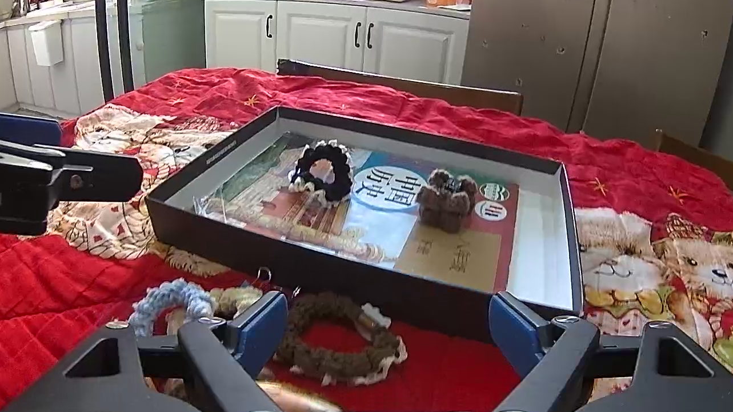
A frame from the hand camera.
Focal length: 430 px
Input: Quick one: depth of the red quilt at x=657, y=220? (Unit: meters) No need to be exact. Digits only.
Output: 0.39
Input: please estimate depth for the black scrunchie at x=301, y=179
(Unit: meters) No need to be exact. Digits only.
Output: 0.35
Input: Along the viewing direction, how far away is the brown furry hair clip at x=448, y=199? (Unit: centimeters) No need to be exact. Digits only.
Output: 34
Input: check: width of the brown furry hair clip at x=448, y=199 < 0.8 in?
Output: No
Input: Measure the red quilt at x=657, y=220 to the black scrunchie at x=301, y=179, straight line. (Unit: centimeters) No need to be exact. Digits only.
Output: 37
